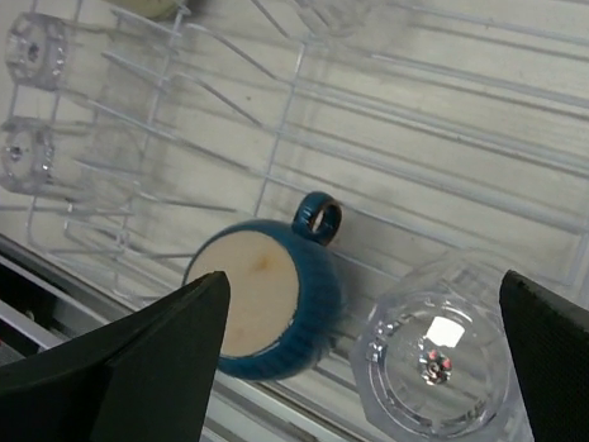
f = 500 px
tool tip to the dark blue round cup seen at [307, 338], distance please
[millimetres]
100

